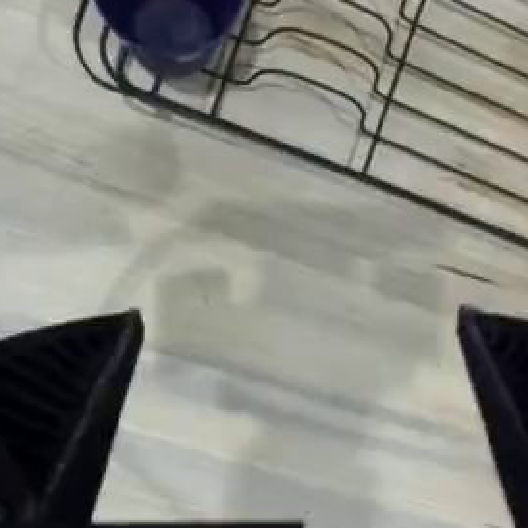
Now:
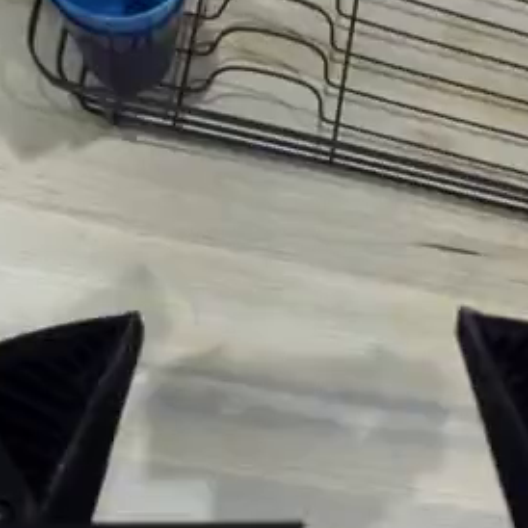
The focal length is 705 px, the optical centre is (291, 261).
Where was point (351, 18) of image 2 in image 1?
[413, 23]
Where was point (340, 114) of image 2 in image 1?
[381, 127]
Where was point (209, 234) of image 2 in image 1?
[229, 227]
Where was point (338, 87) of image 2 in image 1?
[384, 97]
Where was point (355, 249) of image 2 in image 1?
[371, 262]
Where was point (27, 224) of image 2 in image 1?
[53, 193]
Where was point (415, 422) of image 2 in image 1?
[395, 435]
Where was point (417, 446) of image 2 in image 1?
[393, 456]
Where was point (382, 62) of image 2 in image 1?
[435, 76]
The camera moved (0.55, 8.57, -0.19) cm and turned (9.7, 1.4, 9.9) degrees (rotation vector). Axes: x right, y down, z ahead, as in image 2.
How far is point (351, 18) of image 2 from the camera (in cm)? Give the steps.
Match in image 1: (413, 23)
Lens distortion: small
Corrected for the turn = (413, 23) rotated by (-9.7, -1.4, -9.9) degrees = (360, 135)
Shift in y = 135 - 18 = 117 px
Pixels from centre = 135 - 261 = -126 px
Depth = (focal length × move down - pixels from centre × move ahead) / shift = (705 × 8.57 - (-126) × (-0.19)) / 117 = (6041.85 - 23.94) / 117 = 6017.91 / 117 = 51.4 cm
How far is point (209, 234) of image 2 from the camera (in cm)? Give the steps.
Match in image 1: (229, 227)
Lens distortion: small
Corrected for the turn = (229, 227) rotated by (-9.7, -1.4, -9.9) degrees = (217, 359)
Shift in y = 359 - 234 = 125 px
Pixels from centre = 359 - 261 = 98 px
Depth = (focal length × move down - pixels from centre × move ahead) / shift = (705 × 8.57 - 98 × (-0.19)) / 125 = (6041.85 - (-18.62)) / 125 = 6060.47 / 125 = 48.5 cm
